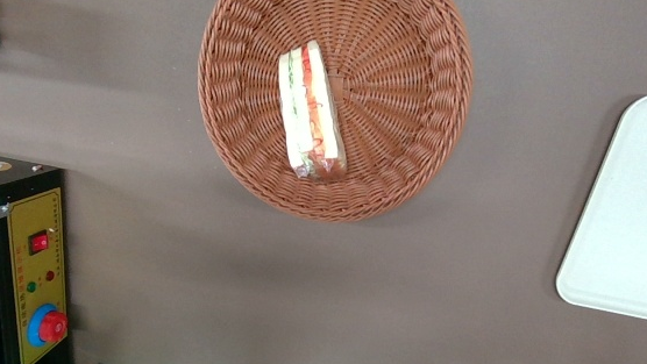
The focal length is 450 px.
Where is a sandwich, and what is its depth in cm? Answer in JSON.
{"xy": [308, 111], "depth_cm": 45.1}
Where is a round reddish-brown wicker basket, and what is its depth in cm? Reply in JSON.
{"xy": [406, 106], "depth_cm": 52.0}
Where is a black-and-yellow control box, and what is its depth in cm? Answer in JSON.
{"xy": [33, 269], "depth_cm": 56.0}
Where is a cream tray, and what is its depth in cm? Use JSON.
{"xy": [638, 221], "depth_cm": 55.1}
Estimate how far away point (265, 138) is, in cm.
54.9
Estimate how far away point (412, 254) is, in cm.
59.4
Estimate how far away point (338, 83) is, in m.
0.517
